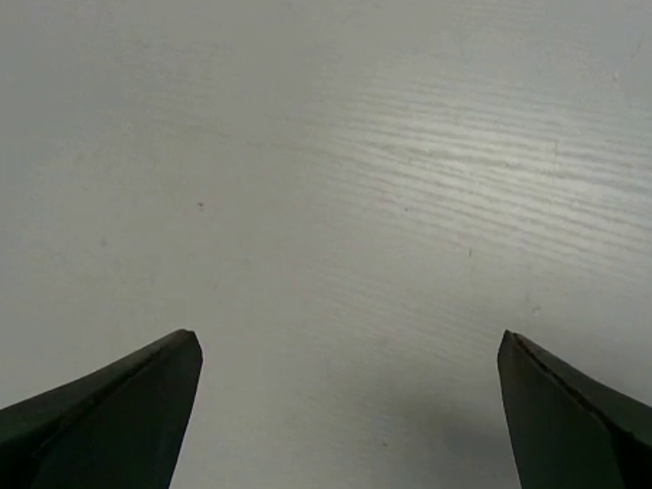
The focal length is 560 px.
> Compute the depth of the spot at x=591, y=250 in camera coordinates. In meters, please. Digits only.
0.246
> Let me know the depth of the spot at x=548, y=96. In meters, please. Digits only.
0.256
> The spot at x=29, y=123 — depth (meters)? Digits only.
0.369
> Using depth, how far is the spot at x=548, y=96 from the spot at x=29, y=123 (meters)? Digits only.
0.309
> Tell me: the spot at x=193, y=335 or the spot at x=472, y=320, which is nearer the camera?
spot at x=193, y=335
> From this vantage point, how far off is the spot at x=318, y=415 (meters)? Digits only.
0.293
